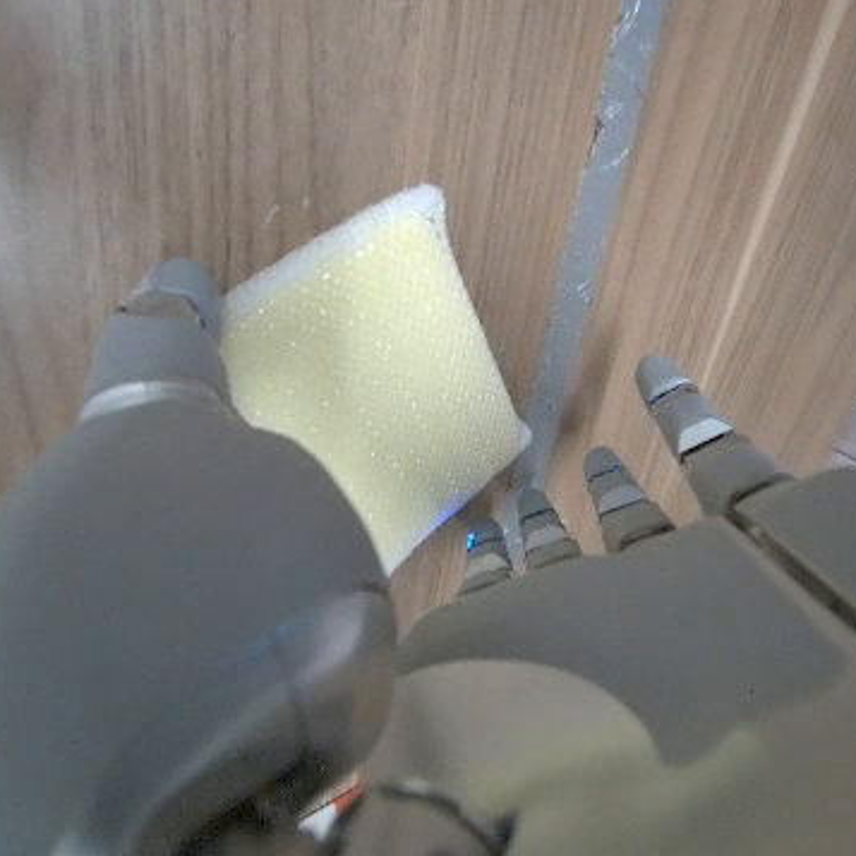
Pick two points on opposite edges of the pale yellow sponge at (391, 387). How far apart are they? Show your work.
Actual span ~ 9.7 cm
Edges: (304, 245), (463, 502)
Span in pixels = sqrt((463 - 304)**2 + (502 - 245)**2) = 302 px
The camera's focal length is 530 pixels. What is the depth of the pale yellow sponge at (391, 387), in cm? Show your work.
Distance from the camera = focal length * actual span / span in pixels = 530 * 9.7 / 302 = 17.0 cm
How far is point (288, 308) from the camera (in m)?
0.14
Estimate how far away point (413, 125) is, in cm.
15.1
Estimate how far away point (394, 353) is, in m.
0.16
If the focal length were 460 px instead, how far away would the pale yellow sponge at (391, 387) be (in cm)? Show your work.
Distance from the camera = focal length * actual span / span in pixels = 460 * 9.7 / 302 = 14.8 cm
